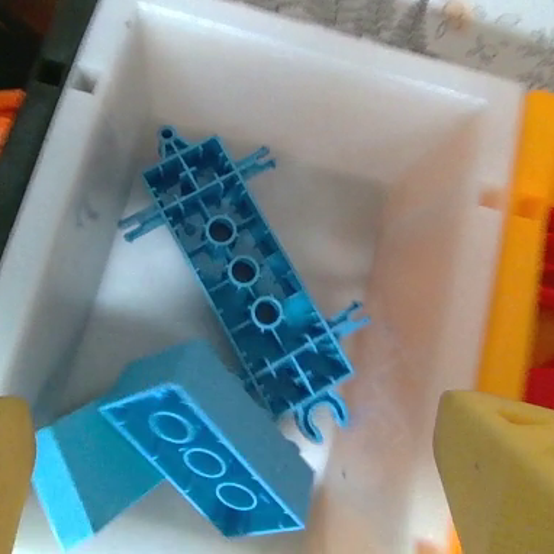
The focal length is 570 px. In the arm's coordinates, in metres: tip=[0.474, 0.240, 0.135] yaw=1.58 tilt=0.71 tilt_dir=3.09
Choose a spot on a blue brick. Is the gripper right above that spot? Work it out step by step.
Blue brick: at (209, 460)
Going straight down, the gripper lands at: (220, 397)
Offset right in the image ≈ -0.002 m
Offset up in the image ≈ -0.018 m
Image right, in the arm's axes = (cos(yaw), sin(yaw)) = (cos(1.58), sin(1.58)) = (-0.009, 1.000)
Image up, in the arm's axes = (-sin(yaw), cos(yaw)) = (-1.000, -0.009)
Move = offset right × image right + offset up × image up = -0.002 × (-0.009, 1.000) + (-0.018) × (-1.000, -0.009) = (0.018, -0.002) m
Goal = tip + move = (0.474, 0.240) + (0.018, -0.002) = (0.492, 0.238) m
Distance to move = √(0.018² + (-0.002)²) = 0.018 m
Lined up (within 0.02 m)? 0.018 < 0.02, so yes
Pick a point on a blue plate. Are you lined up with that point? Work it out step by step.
Blue plate: at (245, 271)
Going straight down, the gripper lands at: (220, 397)
Offset right in the image ≈ 0.010 m
Offset up in the image ≈ 0.039 m
Image right, in the arm's axes = (cos(yaw), sin(yaw)) = (cos(1.58), sin(1.58)) = (-0.009, 1.000)
Image up, in the arm's axes = (-sin(yaw), cos(yaw)) = (-1.000, -0.009)
Move = offset right × image right + offset up × image up = 0.010 × (-0.009, 1.000) + 0.039 × (-1.000, -0.009) = (-0.039, 0.010) m
Goal = tip + move = (0.474, 0.240) + (-0.039, 0.010) = (0.435, 0.250) m
Distance to move = √((-0.039)² + 0.010²) = 0.040 m
Lined up (within 0.02 m)? 0.040 ≥ 0.02, so no
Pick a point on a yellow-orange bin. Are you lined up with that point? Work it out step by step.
Yellow-orange bin: at (514, 250)
Going straight down, the gripper lands at: (220, 397)
Offset right in the image ≈ 0.074 m
Offset up in the image ≈ 0.035 m
Image right, in the arm's axes = (cos(yaw), sin(yaw)) = (cos(1.58), sin(1.58)) = (-0.009, 1.000)
Image up, in the arm's axes = (-sin(yaw), cos(yaw)) = (-1.000, -0.009)
Move = offset right × image right + offset up × image up = 0.074 × (-0.009, 1.000) + 0.035 × (-1.000, -0.009) = (-0.036, 0.074) m
Goal = tip + move = (0.474, 0.240) + (-0.036, 0.074) = (0.438, 0.314) m
Distance to move = √((-0.036)² + 0.074²) = 0.082 m
Lined up (within 0.02 m)? 0.082 ≥ 0.02, so no
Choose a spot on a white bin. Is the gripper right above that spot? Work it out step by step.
White bin: at (441, 221)
Going straight down, the gripper lands at: (220, 397)
Offset right in the image ≈ 0.064 m
Offset up in the image ≈ 0.047 m
Image right, in the arm's axes = (cos(yaw), sin(yaw)) = (cos(1.58), sin(1.58)) = (-0.009, 1.000)
Image up, in the arm's axes = (-sin(yaw), cos(yaw)) = (-1.000, -0.009)
Move = offset right × image right + offset up × image up = 0.064 × (-0.009, 1.000) + 0.047 × (-1.000, -0.009) = (-0.048, 0.064) m
Goal = tip + move = (0.474, 0.240) + (-0.048, 0.064) = (0.426, 0.304) m
Distance to move = √((-0.048)² + 0.064²) = 0.080 m
Lined up (within 0.02 m)? 0.080 ≥ 0.02, so no
